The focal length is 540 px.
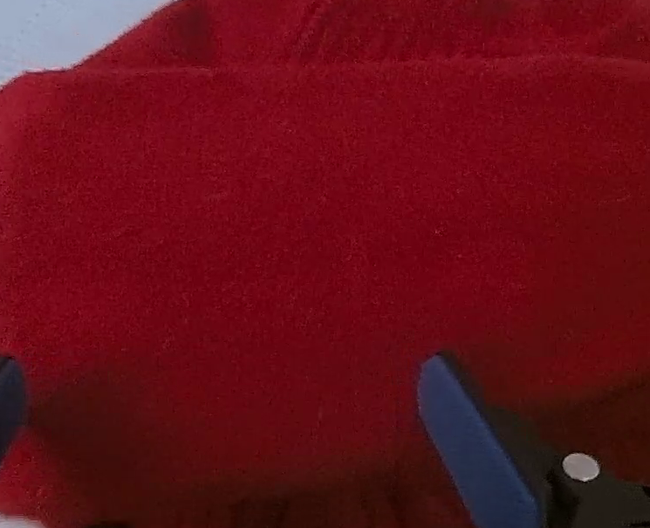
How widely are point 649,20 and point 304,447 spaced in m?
0.229

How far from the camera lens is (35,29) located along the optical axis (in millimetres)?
199

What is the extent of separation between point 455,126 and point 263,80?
61 millimetres

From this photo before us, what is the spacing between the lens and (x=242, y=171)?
143mm

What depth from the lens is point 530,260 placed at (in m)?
0.141

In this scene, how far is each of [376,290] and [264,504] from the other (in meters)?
0.060

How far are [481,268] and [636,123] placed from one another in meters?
0.084

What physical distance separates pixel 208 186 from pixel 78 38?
0.118 m

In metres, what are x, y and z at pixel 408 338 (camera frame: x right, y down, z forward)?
(0.021, 0.019, 0.133)

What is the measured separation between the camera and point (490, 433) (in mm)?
89

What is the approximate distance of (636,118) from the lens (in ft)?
0.525

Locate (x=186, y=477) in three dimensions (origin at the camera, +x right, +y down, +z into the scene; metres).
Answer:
(-0.031, 0.053, 0.121)

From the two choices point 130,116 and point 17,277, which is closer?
point 17,277

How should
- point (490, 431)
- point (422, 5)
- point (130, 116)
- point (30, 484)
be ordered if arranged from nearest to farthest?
1. point (490, 431)
2. point (30, 484)
3. point (130, 116)
4. point (422, 5)

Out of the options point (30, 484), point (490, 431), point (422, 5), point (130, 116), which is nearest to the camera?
point (490, 431)

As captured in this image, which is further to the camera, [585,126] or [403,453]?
[585,126]

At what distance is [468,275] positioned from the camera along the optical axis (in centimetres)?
13.9

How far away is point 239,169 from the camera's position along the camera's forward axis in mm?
143

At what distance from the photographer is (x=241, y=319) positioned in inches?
5.13

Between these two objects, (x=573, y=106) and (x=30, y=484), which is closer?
(x=30, y=484)

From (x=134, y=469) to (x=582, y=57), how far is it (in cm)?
19.5

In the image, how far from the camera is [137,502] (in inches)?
4.68

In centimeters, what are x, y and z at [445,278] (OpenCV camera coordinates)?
(3.1, 0.4, 13.8)
